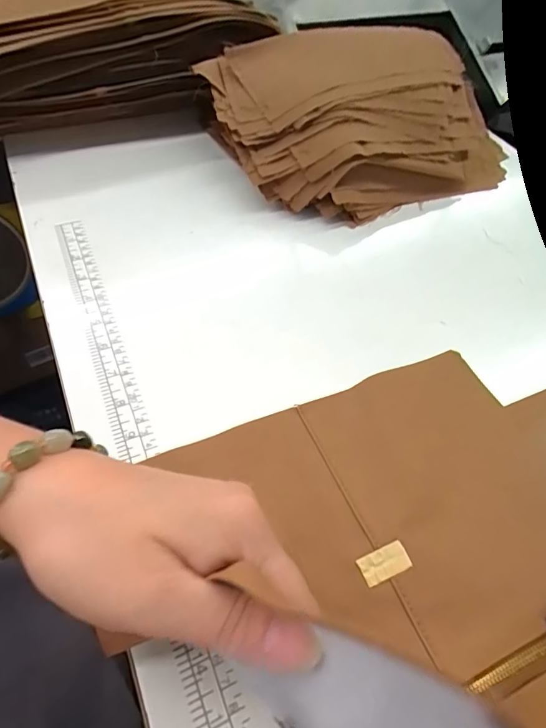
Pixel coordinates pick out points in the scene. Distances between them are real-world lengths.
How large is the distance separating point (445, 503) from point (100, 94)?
46.6 cm

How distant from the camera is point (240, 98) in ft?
1.362

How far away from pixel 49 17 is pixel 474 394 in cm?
48.0

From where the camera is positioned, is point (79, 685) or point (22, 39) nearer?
point (79, 685)

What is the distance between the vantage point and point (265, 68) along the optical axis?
0.418m

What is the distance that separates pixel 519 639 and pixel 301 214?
34.9cm

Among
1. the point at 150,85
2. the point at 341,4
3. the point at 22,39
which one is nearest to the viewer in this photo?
the point at 22,39

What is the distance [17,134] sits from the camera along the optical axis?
46.0 centimetres

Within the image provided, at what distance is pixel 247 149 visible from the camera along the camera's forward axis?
0.408m

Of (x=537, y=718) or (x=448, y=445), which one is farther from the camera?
(x=448, y=445)

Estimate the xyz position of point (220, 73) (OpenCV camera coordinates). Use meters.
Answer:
(-0.052, -0.288, 0.442)

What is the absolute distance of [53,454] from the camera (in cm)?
18.1

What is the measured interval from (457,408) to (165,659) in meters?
0.227

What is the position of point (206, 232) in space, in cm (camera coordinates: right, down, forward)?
(-6.1, -12.1, 41.2)

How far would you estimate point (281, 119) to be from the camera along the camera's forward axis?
0.401m

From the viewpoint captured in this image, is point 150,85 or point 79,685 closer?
point 79,685

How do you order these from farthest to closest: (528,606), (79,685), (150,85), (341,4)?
(341,4) > (150,85) > (79,685) > (528,606)

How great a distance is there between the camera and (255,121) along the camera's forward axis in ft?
1.320

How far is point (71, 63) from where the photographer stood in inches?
16.30

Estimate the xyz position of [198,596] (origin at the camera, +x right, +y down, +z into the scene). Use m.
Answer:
(-0.025, 0.077, 0.148)

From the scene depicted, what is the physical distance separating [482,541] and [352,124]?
1.150 ft

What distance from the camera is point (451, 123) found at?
437 mm

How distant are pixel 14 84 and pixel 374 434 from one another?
432 mm
